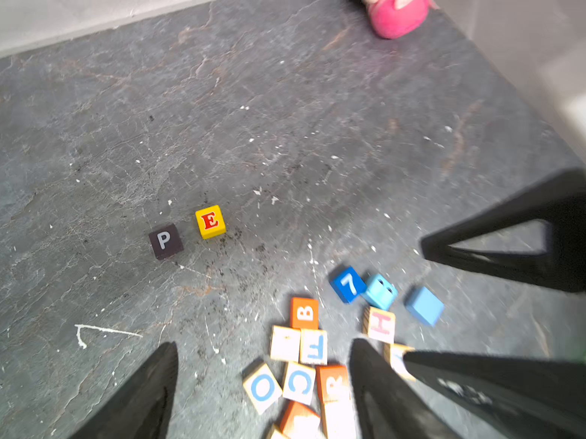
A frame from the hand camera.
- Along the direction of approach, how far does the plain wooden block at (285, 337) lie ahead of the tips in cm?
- 12.4 centimetres
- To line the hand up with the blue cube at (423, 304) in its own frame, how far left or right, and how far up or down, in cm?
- right: 19.0 centimetres, down: 13.4 centimetres
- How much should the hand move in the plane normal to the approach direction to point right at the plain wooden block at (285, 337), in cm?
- right: 2.4 centimetres, down: 14.2 centimetres
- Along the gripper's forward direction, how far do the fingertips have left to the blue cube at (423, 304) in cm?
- 16.0 centimetres
